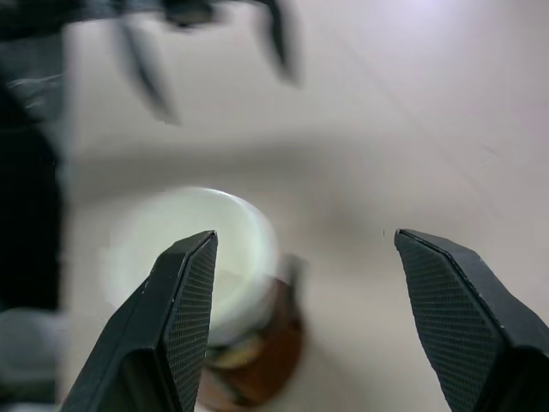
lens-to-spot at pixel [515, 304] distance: 6.4 centimetres
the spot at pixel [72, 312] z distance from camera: 27.2 centimetres
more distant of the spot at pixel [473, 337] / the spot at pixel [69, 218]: The spot at pixel [69, 218]
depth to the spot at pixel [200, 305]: 8.1 centimetres
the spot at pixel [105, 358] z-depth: 5.7 centimetres
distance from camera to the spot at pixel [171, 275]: 7.2 centimetres
